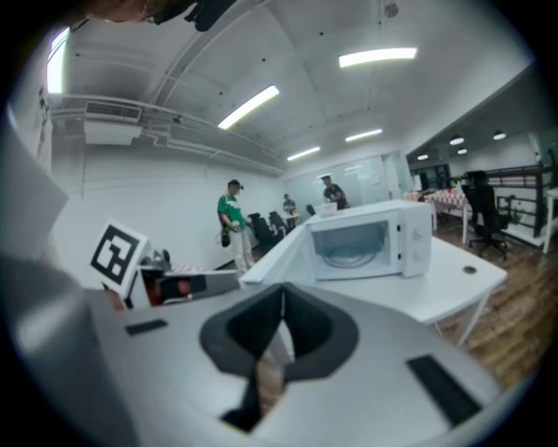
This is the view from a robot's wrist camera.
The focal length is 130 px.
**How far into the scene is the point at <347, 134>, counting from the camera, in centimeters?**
432.2cm

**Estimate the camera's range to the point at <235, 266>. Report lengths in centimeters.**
291.0cm

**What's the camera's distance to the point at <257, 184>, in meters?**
4.623m

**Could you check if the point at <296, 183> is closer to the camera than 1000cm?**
yes

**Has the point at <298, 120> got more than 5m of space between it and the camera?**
no

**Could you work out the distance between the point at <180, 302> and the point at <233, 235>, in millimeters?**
2109mm

